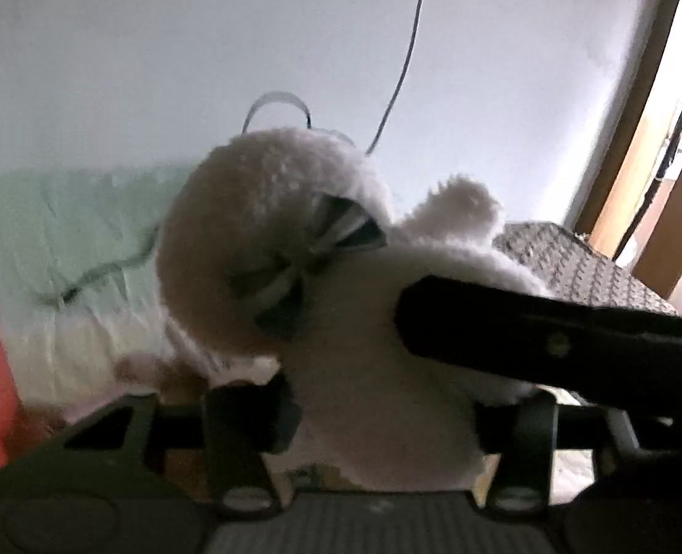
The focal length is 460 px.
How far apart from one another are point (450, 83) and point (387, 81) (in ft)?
0.459

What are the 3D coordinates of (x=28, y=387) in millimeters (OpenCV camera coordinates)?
(-240, 86, 283)

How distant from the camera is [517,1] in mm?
716

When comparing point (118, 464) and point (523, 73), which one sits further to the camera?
point (523, 73)

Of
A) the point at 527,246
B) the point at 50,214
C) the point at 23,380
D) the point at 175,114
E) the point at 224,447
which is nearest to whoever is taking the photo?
the point at 224,447

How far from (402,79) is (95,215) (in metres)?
0.525

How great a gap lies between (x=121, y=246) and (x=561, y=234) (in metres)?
1.007

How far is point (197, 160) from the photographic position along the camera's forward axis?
0.638 meters

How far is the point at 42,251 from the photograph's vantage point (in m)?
0.421

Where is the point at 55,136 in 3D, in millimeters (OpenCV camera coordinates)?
(-385, -179, 506)

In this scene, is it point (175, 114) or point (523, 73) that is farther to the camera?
point (523, 73)

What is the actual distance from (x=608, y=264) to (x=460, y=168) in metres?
0.463

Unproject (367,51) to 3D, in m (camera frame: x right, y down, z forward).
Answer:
(0.036, -0.352, 0.658)

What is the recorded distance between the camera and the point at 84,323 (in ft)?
1.172

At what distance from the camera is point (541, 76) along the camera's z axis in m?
0.861

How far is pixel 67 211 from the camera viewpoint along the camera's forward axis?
0.492 m

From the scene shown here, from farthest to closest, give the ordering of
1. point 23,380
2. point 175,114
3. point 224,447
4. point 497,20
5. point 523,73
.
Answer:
1. point 523,73
2. point 497,20
3. point 175,114
4. point 23,380
5. point 224,447

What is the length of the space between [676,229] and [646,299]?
0.388 meters

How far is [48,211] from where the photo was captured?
0.482 metres

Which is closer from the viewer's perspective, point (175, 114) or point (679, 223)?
point (175, 114)

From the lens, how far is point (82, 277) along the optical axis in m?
0.406

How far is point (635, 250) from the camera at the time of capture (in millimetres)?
1232

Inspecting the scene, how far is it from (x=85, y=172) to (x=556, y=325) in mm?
642
